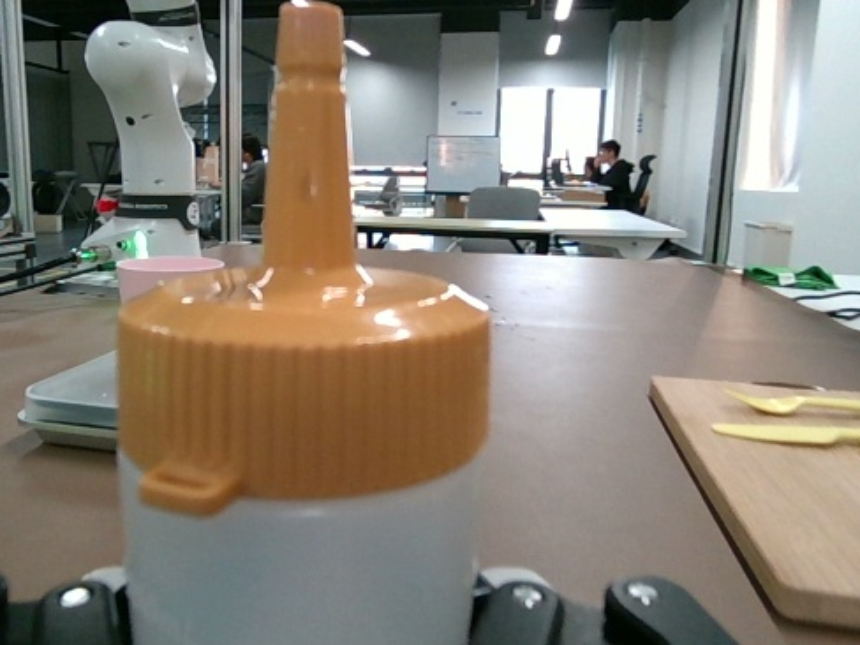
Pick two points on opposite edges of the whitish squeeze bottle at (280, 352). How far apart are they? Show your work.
True span ≈ 5.0 cm
Opposite edges: (118, 352), (487, 352)
Span in pixels = 487 − 118 = 369 px
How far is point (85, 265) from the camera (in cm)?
103.0
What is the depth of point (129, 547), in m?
0.09
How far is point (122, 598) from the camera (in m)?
0.11
